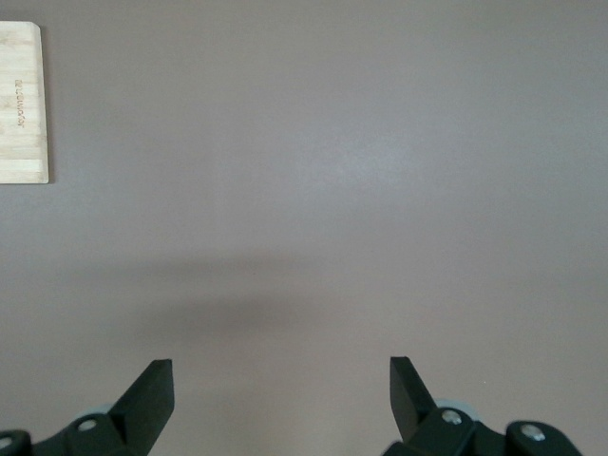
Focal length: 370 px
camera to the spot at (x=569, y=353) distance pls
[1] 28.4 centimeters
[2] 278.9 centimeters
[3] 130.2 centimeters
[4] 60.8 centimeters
[4] 60.8 centimeters
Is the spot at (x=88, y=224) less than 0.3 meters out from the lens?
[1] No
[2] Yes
[1] No
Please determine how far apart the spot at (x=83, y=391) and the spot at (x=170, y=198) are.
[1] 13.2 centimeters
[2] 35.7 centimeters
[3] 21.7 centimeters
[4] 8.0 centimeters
[2] 35.7 centimeters
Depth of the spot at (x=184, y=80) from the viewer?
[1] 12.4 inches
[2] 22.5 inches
[2] 22.5 inches
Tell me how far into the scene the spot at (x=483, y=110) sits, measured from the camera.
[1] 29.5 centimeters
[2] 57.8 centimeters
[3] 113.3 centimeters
[2] 57.8 centimeters
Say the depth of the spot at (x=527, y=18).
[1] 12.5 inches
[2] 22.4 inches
[2] 22.4 inches
